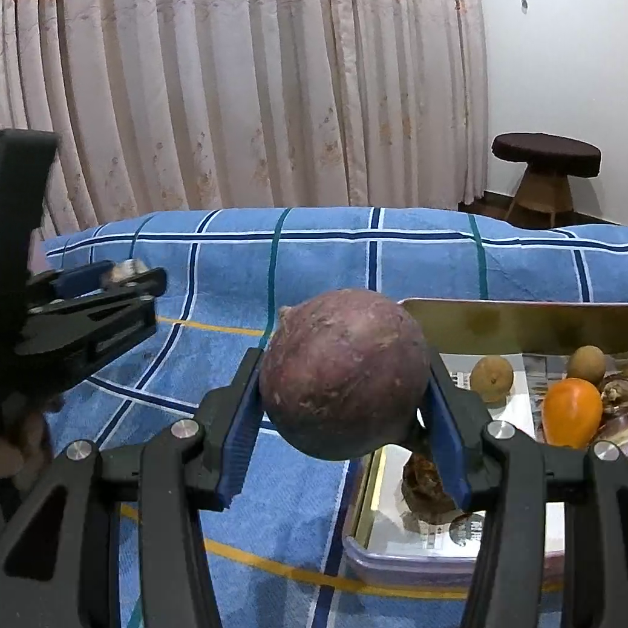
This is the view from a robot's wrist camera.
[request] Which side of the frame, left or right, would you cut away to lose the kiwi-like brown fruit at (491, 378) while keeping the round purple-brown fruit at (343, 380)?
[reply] right
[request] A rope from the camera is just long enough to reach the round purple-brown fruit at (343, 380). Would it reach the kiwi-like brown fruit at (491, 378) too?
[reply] no
